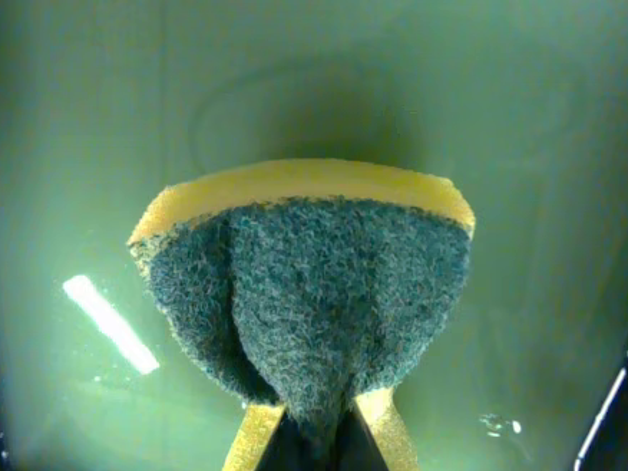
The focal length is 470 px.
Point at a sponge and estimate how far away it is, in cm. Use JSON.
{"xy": [301, 253], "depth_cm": 8.4}
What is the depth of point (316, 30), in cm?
9.5
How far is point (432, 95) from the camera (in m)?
0.09
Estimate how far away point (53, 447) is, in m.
0.16
